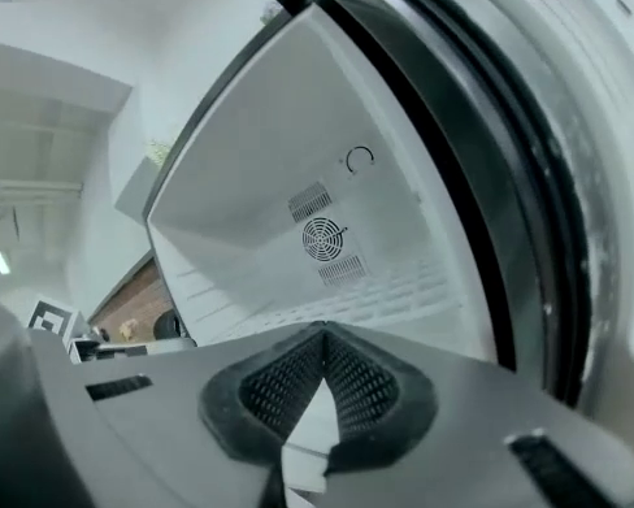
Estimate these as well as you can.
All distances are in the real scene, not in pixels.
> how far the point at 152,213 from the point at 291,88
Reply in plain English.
That's roughly 0.272 m.
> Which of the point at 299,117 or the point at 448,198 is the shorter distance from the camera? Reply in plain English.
It's the point at 448,198.
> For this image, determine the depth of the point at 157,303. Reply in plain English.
1.173 m or so.
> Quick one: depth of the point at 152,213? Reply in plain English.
I'd say 0.250 m.
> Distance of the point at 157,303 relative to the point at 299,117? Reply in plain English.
Somewhere around 1.567 m.
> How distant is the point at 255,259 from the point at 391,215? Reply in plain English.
Straight line: 0.293 m.
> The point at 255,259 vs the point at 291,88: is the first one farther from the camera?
Yes.
